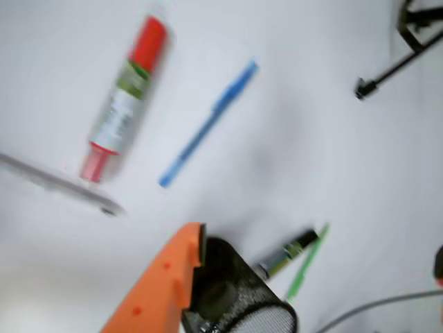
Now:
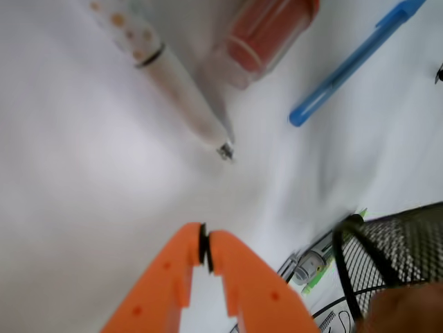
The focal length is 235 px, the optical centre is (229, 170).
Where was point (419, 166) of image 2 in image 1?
[414, 165]
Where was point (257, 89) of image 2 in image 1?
[122, 174]
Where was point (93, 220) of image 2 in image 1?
[50, 247]
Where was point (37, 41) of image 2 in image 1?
[12, 193]
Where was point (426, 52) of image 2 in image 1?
[314, 89]
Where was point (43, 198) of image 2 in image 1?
[27, 240]
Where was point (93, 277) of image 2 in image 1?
[59, 273]
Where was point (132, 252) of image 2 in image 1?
[76, 261]
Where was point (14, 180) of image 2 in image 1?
[16, 235]
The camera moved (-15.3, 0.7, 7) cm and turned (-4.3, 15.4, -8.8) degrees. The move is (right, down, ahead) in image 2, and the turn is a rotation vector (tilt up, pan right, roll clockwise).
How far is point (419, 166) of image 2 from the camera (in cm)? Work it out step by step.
Match in image 1: (414, 165)
Lens distortion: small
Corrected for the turn = (414, 165) rotated by (4.3, -15.4, 8.8) degrees = (328, 169)
Shift in x = 328 - 419 = -91 px
Pixels from centre = 328 - 229 = 99 px
Depth = (focal length * move right - pixels from centre * move ahead) / shift = (235 * (-15.3) - 99 * 7) / (-91) = (-3595.5 - 693) / (-91) = -4288.5 / (-91) = 47.1 cm
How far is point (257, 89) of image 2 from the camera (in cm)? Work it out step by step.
Match in image 1: (122, 174)
Lens distortion: small
Corrected for the turn = (122, 174) rotated by (4.3, -15.4, 8.8) degrees = (34, 130)
Shift in x = 34 - 257 = -223 px
Pixels from centre = 34 - 229 = -195 px
Depth = (focal length * move right - pixels from centre * move ahead) / shift = (235 * (-15.3) - (-195) * 7) / (-223) = (-3595.5 - (-1365)) / (-223) = -2230.5 / (-223) = 10.0 cm
